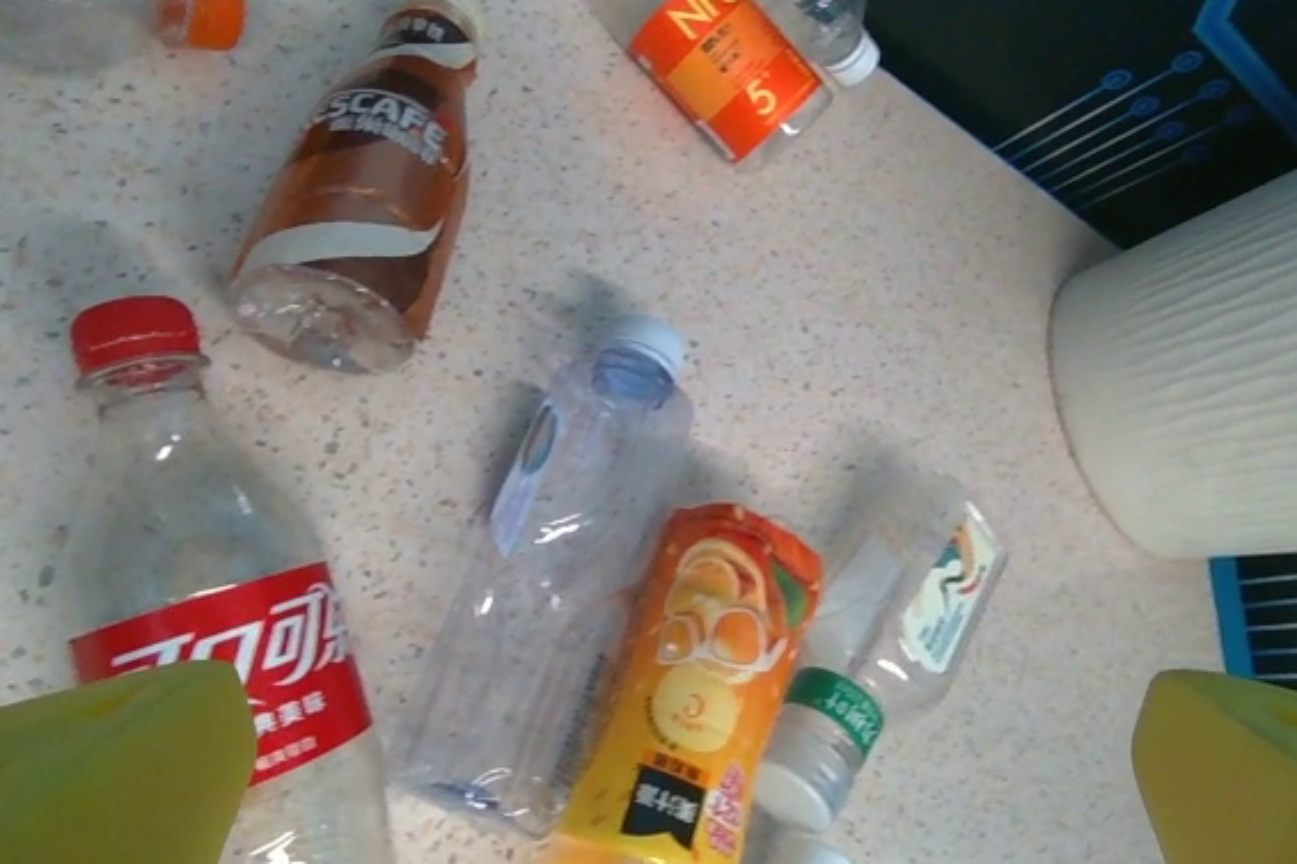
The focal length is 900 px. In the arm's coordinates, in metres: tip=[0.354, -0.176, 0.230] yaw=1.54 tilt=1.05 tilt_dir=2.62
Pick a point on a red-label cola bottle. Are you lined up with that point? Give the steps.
Red-label cola bottle: pixel (223, 640)
Where the gripper would land if lowered vertically: (265, 732)
Offset right in the image ≈ -0.013 m
Offset up in the image ≈ 0.020 m
Image right, in the arm's axes = (cos(yaw), sin(yaw)) = (cos(1.54), sin(1.54)) = (0.031, 1.000)
Image up, in the arm's axes = (-sin(yaw), cos(yaw)) = (-1.000, 0.031)
Move = offset right × image right + offset up × image up = -0.013 × (0.031, 1.000) + 0.020 × (-1.000, 0.031) = (-0.020, -0.012) m
Target = tip + move = (0.354, -0.176) + (-0.020, -0.012) = (0.334, -0.188) m
Distance to move = √((-0.020)² + (-0.012)²) = 0.023 m
Lined up (within 0.02 m)? 0.023 ≥ 0.02, so no
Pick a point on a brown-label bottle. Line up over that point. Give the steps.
Brown-label bottle: pixel (370, 182)
Where the gripper would land if lowered vertically: (265, 732)
Offset right in the image ≈ 0.001 m
Offset up in the image ≈ 0.152 m
Image right, in the arm's axes = (cos(yaw), sin(yaw)) = (cos(1.54), sin(1.54)) = (0.031, 1.000)
Image up, in the arm's axes = (-sin(yaw), cos(yaw)) = (-1.000, 0.031)
Move = offset right × image right + offset up × image up = 0.001 × (0.031, 1.000) + 0.152 × (-1.000, 0.031) = (-0.152, 0.006) m
Target = tip + move = (0.354, -0.176) + (-0.152, 0.006) = (0.202, -0.170) m
Distance to move = √((-0.152)² + 0.006²) = 0.152 m
Lined up already (within 0.02 m)? 0.152 ≥ 0.02, so no
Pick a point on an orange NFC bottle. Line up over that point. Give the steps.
Orange NFC bottle: pixel (690, 30)
Where the gripper would land if lowered vertically: (265, 732)
Offset right in the image ≈ 0.129 m
Offset up in the image ≈ 0.295 m
Image right, in the arm's axes = (cos(yaw), sin(yaw)) = (cos(1.54), sin(1.54)) = (0.031, 1.000)
Image up, in the arm's axes = (-sin(yaw), cos(yaw)) = (-1.000, 0.031)
Move = offset right × image right + offset up × image up = 0.129 × (0.031, 1.000) + 0.295 × (-1.000, 0.031) = (-0.291, 0.138) m
Target = tip + move = (0.354, -0.176) + (-0.291, 0.138) = (0.063, -0.038) m
Distance to move = √((-0.291)² + 0.138²) = 0.322 m
Lined up already (within 0.02 m)? 0.322 ≥ 0.02, so no
